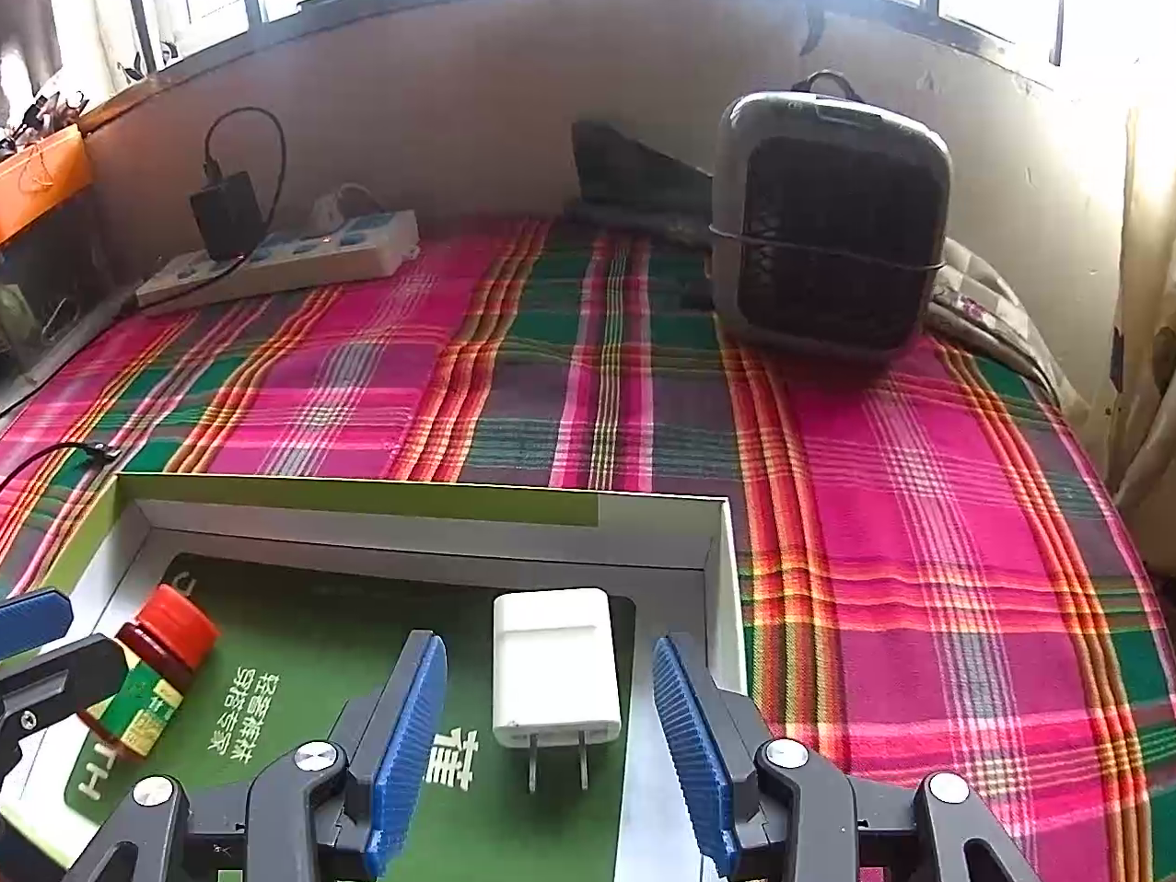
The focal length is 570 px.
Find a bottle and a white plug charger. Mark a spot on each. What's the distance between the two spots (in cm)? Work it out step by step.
Bottle: pixel (157, 669), depth ≈ 14.5 cm
White plug charger: pixel (557, 669), depth ≈ 14.2 cm
Gap in the image plane ≈ 12.7 cm
Depth gap = 14.5 − 14.2 = 0.3 cm
Straight-line distance = √(gap in the image plane² + depth gap²) = √(12.7² + 0.3²) = 12.7 cm
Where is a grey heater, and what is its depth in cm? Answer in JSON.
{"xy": [825, 217], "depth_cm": 20.8}
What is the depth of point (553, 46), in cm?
31.6
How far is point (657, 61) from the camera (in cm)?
31.2
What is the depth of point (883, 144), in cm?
17.6
